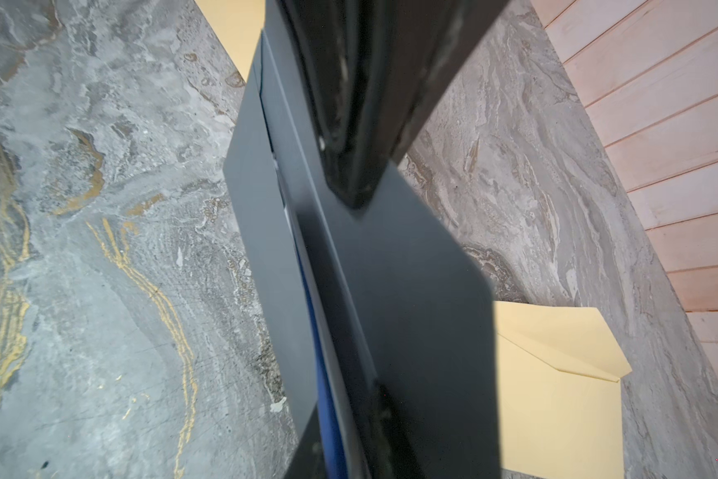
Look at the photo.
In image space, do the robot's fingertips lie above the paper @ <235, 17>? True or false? false
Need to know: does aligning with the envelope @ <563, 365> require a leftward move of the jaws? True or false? false
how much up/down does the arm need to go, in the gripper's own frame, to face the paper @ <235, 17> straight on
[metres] up: 0.144
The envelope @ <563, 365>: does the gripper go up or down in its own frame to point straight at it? down
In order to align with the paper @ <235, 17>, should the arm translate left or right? left
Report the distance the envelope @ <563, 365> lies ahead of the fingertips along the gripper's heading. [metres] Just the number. 0.151
